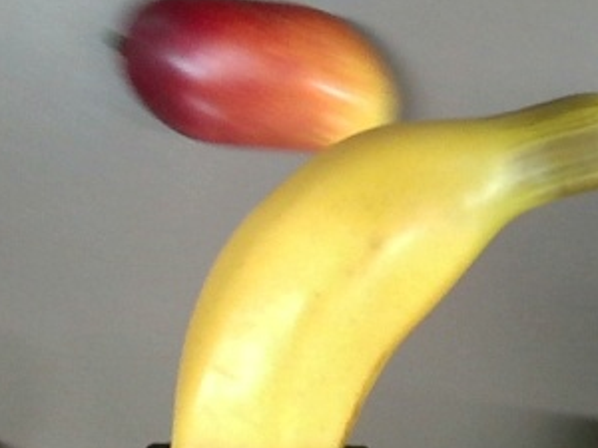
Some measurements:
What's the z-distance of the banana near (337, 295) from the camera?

Approx. 13 cm

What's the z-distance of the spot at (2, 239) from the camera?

Approx. 40 cm

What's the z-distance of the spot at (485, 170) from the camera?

Approx. 13 cm

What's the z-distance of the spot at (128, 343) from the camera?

Approx. 40 cm

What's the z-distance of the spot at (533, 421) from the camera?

Approx. 38 cm

